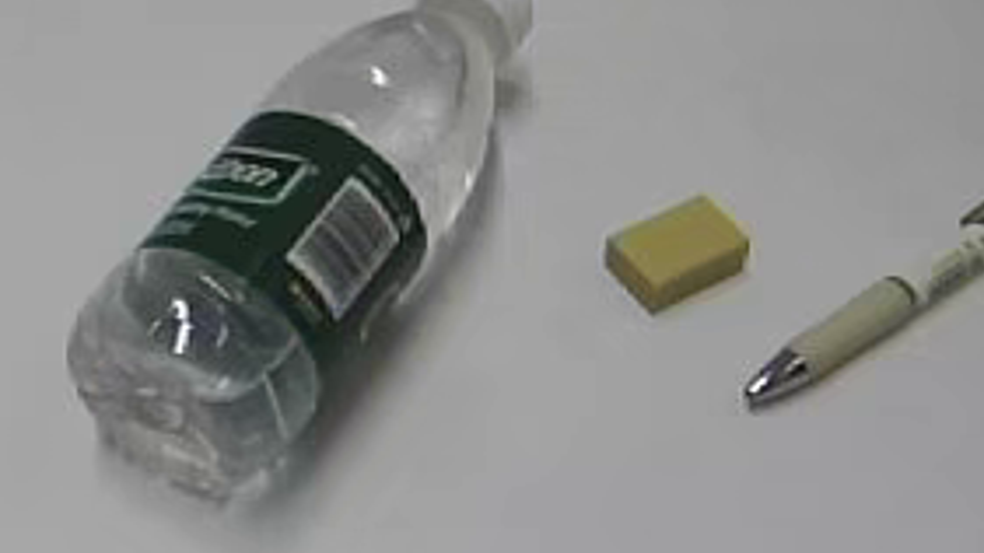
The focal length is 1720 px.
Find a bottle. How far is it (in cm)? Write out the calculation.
Location: (211, 341)
Edges: (224, 149), (408, 283)
Span in the image = √((408 - 224)² + (283 - 149)²) = 228 px
Real span ≈ 5.6 cm
Depth = focal length · real span / span in the image = 1720 · 5.6 / 228 = 42.2 cm
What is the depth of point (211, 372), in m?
0.388
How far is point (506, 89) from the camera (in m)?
0.516
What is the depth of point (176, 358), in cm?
39.0
